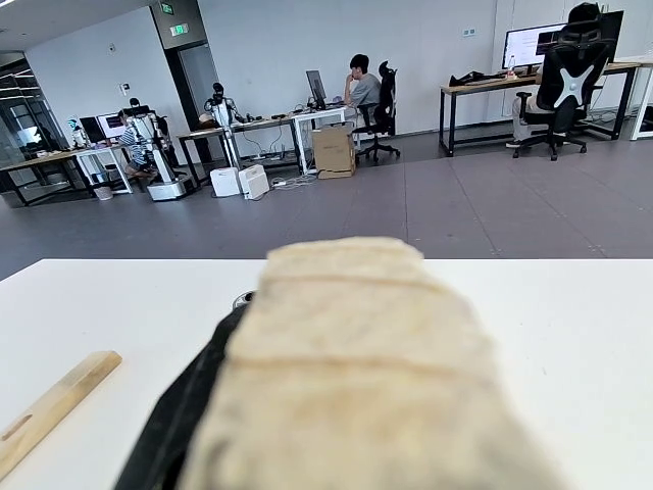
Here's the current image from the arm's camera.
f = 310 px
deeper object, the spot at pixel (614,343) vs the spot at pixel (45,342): the spot at pixel (45,342)
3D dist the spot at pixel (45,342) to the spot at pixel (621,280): 70.5 centimeters
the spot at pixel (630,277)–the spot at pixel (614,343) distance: 10.1 centimeters
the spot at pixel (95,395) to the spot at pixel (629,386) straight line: 48.0 centimeters
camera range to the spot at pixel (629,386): 22.6 centimeters
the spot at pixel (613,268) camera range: 32.4 centimeters
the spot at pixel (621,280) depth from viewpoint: 30.9 centimeters
